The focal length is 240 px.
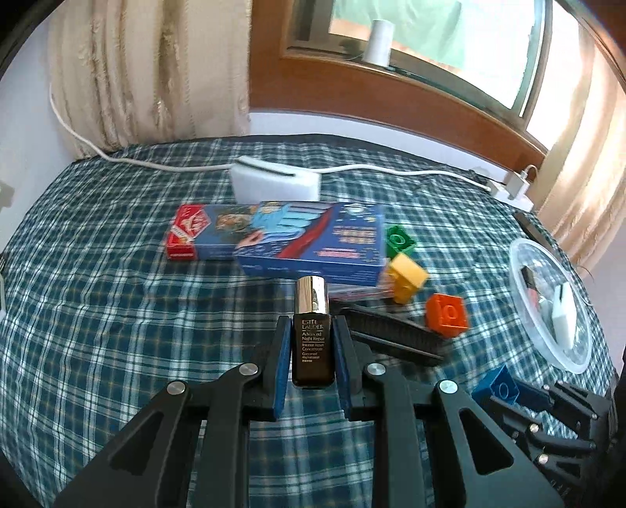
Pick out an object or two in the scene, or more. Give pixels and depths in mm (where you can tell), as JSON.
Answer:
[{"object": "plaid cloth", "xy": [98, 313]}, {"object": "black comb", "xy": [391, 340], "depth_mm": 158}, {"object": "dark serum bottle", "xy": [313, 344], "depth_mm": 107}]

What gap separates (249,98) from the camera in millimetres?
352

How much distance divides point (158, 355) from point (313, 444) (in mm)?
121

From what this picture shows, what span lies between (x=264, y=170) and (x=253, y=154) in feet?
0.539

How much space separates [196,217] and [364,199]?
0.659 ft

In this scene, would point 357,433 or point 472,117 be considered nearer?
point 357,433

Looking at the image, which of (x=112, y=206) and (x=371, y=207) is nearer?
(x=371, y=207)

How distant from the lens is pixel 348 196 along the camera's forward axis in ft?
0.948

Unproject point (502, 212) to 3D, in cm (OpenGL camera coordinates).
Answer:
(39.1, 9.8, -36.2)

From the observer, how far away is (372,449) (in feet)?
0.375

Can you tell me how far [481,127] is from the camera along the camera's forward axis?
1.279 feet

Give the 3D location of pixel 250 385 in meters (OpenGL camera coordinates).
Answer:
(-0.020, -0.043, -0.072)

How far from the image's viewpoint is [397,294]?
0.189 meters

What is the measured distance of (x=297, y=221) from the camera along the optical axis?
167 millimetres

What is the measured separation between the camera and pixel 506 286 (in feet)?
0.749

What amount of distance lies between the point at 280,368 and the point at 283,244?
0.090m

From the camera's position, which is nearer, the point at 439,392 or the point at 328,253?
the point at 439,392

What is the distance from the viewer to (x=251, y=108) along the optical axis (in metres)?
0.369
